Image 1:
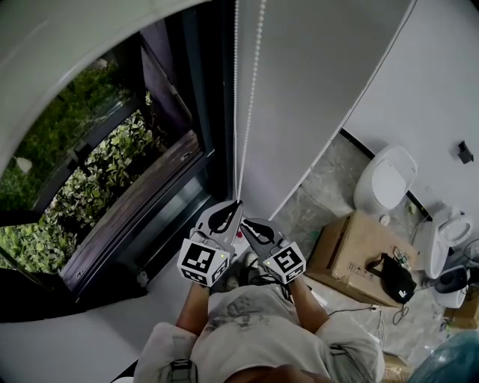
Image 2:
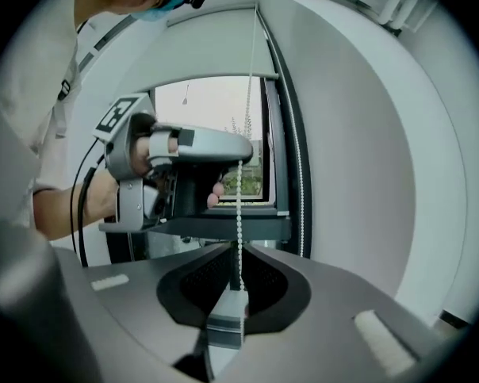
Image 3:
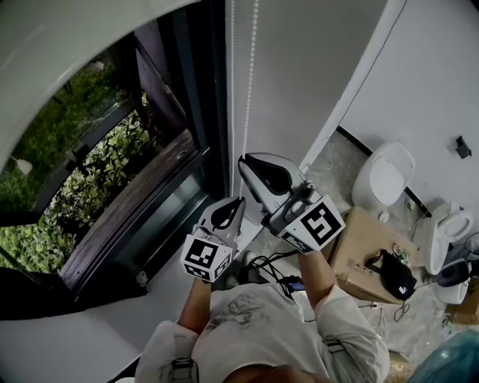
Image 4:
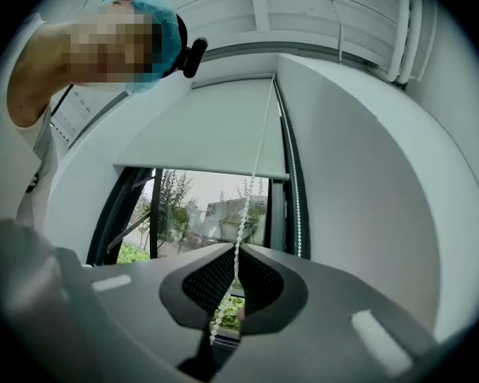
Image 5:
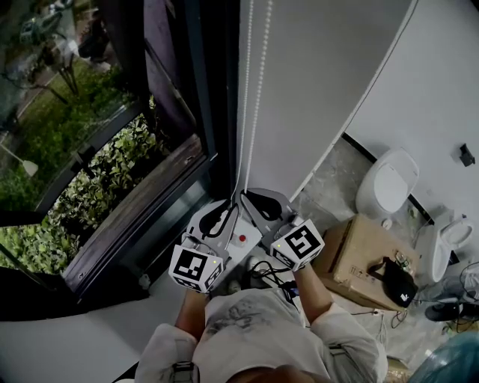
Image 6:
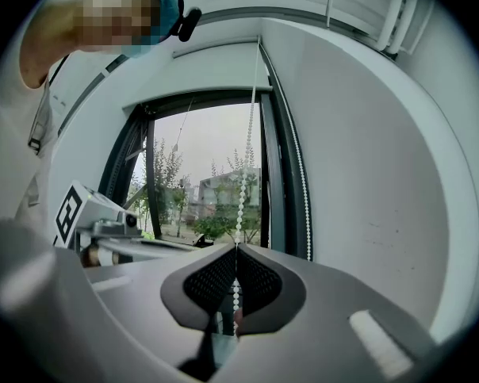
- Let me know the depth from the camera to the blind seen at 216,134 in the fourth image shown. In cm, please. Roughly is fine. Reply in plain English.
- Roughly 43 cm from the viewpoint.
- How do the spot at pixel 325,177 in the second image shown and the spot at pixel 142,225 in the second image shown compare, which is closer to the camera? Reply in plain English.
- Pretty sure it's the spot at pixel 142,225 in the second image shown.
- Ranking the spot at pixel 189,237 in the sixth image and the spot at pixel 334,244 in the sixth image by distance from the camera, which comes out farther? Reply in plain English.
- The farther one is the spot at pixel 189,237 in the sixth image.
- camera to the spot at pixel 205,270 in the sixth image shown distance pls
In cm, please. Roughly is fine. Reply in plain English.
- About 6 cm from the camera.
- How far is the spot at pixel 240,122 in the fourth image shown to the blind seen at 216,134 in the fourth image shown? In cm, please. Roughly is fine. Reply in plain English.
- It's about 12 cm.
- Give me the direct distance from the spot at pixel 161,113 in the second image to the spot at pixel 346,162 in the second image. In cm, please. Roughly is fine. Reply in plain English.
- Roughly 83 cm in a straight line.
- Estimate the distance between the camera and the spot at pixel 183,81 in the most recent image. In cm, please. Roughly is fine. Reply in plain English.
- That's 41 cm.
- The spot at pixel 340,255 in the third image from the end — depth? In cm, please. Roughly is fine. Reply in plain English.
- I'd estimate 12 cm.
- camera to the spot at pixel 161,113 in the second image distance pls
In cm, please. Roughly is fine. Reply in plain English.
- Estimated at 54 cm.
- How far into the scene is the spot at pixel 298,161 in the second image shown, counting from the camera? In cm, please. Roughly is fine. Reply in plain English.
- Depth: 27 cm.
